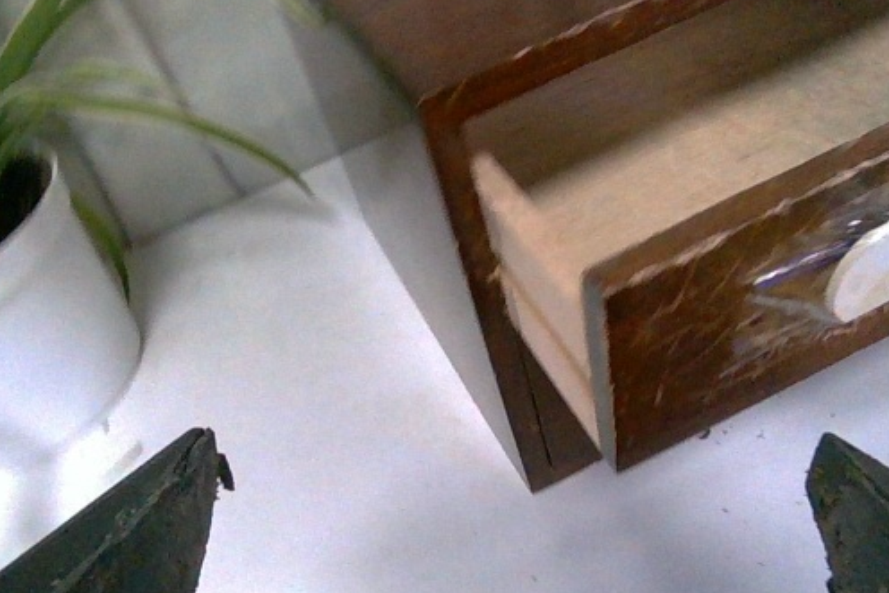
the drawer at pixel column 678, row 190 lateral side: right
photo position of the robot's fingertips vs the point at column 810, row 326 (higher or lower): lower
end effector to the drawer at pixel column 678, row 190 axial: 15.4cm
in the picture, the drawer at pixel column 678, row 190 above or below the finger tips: above
